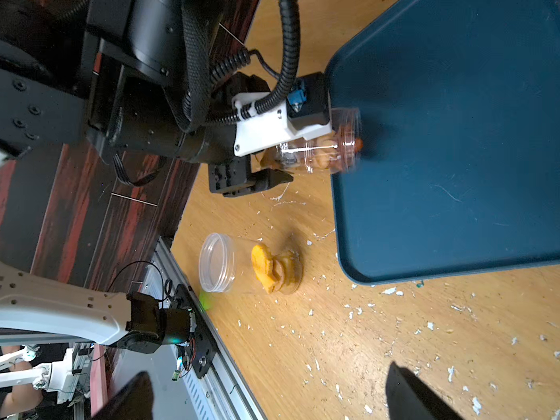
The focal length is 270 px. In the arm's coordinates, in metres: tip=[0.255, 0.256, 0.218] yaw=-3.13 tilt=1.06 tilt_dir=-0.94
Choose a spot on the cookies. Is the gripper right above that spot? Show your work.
Cookies: pixel (327, 161)
Where the gripper would land: (442, 353)
Gap right in the picture ≈ -0.049 m
Gap up in the picture ≈ 0.165 m
Picture right, in the arm's axes = (cos(yaw), sin(yaw)) = (cos(-3.13), sin(-3.13)) = (-1.000, -0.012)
Picture up, in the arm's axes = (-sin(yaw), cos(yaw)) = (0.012, -1.000)
Move = gap right * picture right + gap up * picture up = -0.049 * (-1.000, -0.012) + 0.165 * (0.012, -1.000) = (0.051, -0.164) m
Goal = tip + move = (0.255, 0.256) + (0.051, -0.164) = (0.306, 0.092) m
Distance to move = sqrt(0.051^2 + (-0.164)^2) = 0.172 m
Lined up (within 0.02 m)? 0.172 >= 0.02, so no
